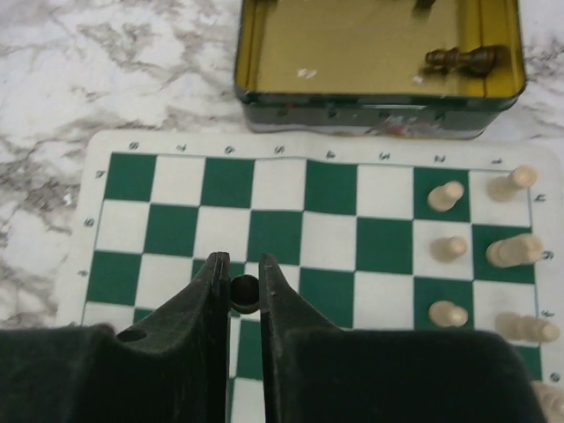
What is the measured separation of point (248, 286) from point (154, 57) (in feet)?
0.801

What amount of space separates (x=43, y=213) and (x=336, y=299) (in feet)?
0.734

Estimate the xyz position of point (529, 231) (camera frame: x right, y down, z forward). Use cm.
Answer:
(16.0, 1.3, 25.5)

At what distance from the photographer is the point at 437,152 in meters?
0.271

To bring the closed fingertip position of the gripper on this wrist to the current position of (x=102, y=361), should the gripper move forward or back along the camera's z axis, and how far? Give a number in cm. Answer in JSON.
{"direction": "back", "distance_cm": 11.3}

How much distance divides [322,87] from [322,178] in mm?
70

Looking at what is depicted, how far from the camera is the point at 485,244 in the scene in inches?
10.03

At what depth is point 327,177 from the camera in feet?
0.886

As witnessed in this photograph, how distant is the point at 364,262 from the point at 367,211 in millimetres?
34

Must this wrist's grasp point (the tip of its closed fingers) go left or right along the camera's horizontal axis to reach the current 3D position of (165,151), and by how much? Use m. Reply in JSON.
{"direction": "left", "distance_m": 0.073}

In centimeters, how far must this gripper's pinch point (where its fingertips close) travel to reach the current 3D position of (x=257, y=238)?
11.4

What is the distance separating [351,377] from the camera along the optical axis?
0.103 feet

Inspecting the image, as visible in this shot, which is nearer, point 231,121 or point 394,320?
point 394,320

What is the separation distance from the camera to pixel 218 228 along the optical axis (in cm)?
26.6

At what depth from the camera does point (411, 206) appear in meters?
0.263

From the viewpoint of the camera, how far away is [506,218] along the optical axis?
10.15 inches

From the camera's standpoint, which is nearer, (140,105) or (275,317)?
(275,317)

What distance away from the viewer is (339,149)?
275 mm

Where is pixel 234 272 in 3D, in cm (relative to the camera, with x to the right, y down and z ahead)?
(-3.2, 4.2, 25.9)

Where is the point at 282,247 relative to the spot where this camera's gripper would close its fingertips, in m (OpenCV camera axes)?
(0.014, 0.004, 0.111)

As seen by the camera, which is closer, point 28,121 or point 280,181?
point 280,181

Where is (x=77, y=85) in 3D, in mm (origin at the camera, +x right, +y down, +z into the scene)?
(-166, -102, 301)

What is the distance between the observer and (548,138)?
27.1cm

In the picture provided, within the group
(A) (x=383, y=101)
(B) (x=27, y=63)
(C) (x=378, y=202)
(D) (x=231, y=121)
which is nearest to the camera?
(A) (x=383, y=101)

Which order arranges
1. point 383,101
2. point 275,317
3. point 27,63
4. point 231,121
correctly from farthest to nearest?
point 27,63
point 231,121
point 383,101
point 275,317

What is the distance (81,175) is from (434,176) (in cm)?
25.7

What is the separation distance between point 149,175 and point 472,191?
0.227m
